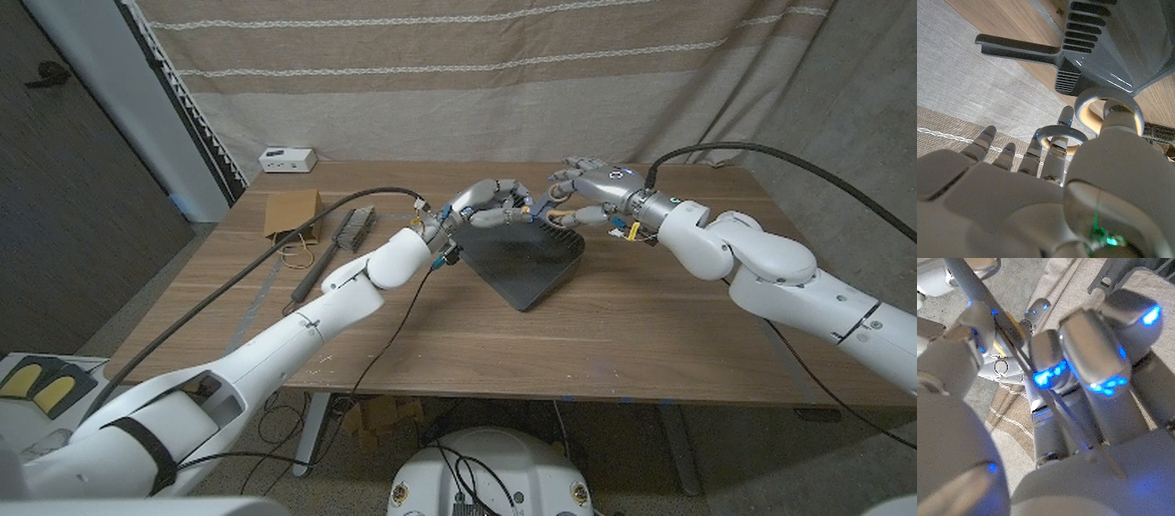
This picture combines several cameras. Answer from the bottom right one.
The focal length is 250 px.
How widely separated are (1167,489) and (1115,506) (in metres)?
0.013

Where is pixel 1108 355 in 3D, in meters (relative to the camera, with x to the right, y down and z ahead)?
(0.018, -0.008, 0.072)

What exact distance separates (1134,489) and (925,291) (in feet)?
0.607

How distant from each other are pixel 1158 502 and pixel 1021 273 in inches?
33.99

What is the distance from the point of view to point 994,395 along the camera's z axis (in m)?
1.042

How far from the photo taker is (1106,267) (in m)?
0.269

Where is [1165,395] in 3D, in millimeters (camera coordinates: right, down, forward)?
(41, 3, 84)

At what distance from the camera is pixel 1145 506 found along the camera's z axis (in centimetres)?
5.8

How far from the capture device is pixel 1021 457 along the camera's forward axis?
33.73 inches

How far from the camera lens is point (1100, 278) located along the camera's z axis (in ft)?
0.972

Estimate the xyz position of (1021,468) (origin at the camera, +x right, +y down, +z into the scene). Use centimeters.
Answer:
(-8.0, 24.9, 84.9)

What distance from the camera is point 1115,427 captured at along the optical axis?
7.8cm

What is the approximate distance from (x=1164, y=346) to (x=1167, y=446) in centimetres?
52.7

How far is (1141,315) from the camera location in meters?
0.080

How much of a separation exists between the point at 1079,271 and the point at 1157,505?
783 millimetres

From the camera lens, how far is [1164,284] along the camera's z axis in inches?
21.55

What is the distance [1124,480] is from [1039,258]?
880 millimetres

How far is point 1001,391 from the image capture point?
1.010 metres
